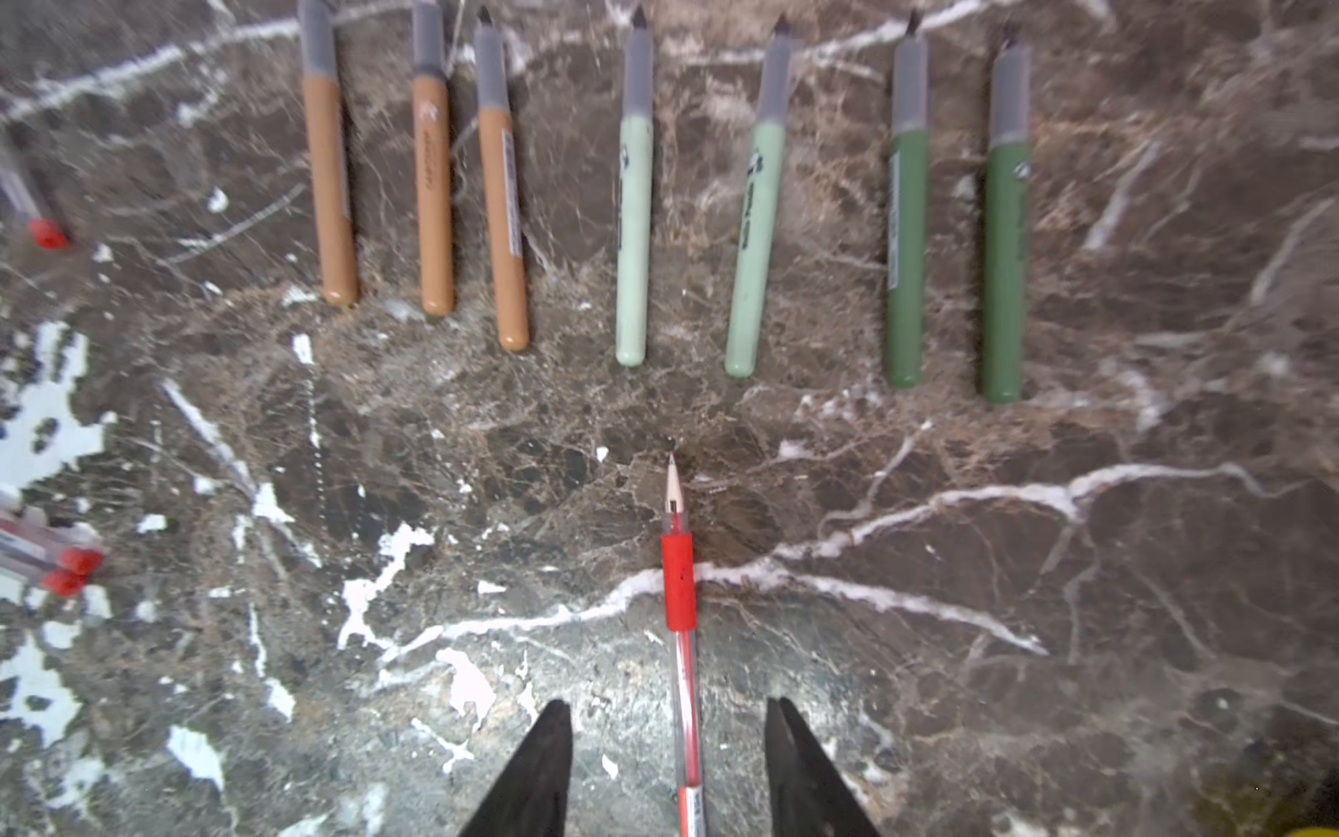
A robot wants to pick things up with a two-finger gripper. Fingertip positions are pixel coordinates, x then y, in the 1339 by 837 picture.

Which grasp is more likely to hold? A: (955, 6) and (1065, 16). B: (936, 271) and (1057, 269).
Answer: B

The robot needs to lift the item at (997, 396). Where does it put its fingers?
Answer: [[947, 217], [1047, 218]]

